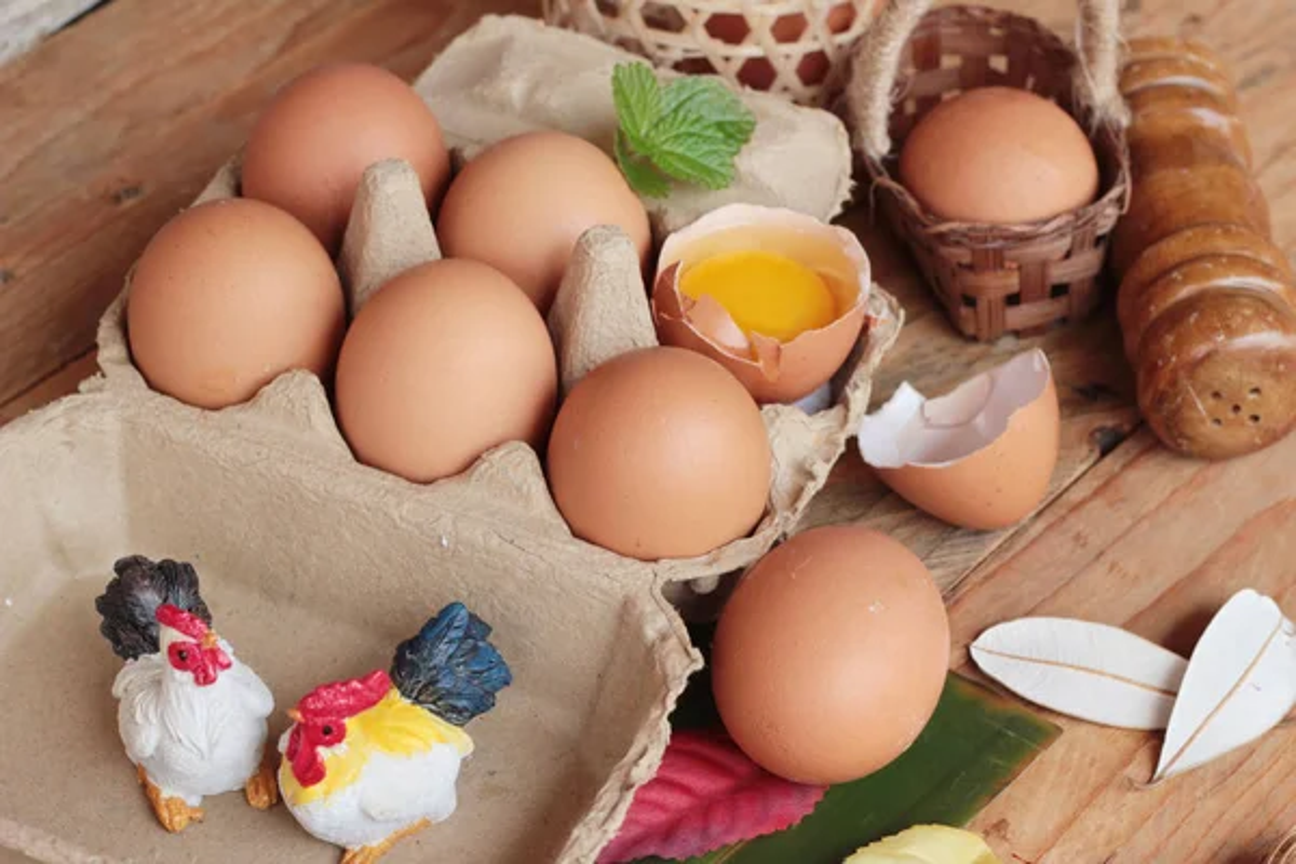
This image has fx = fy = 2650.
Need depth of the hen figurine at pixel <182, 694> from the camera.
Around 20.0in.
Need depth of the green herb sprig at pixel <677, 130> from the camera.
Around 23.4in.
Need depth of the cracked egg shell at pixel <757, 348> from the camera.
Around 22.1in.
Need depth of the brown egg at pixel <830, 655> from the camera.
Around 20.5in.
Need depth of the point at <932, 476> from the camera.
Around 23.0in.
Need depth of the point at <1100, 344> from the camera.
Around 25.6in.
